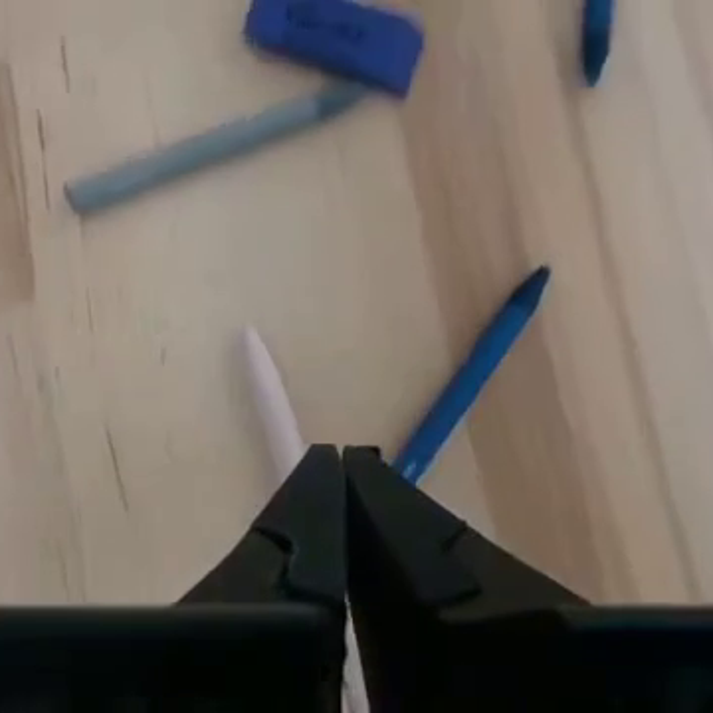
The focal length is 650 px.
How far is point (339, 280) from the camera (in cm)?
18.2
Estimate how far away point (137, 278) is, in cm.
18.2
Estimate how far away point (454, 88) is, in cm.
18.6
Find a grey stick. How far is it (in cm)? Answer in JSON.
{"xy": [98, 191], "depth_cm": 18.0}
